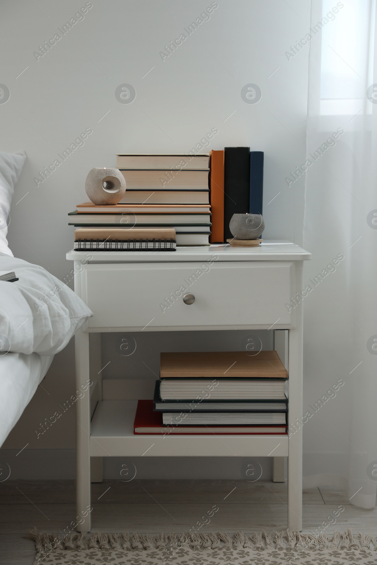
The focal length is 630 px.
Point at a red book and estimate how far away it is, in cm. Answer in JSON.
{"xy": [157, 426], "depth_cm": 115.4}
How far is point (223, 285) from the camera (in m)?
1.11
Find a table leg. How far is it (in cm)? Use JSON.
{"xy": [297, 417], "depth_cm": 114.8}
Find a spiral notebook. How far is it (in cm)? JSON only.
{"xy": [124, 239], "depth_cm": 111.7}
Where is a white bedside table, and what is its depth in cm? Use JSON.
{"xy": [166, 309], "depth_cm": 111.0}
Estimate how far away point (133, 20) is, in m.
1.31
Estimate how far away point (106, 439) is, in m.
1.15
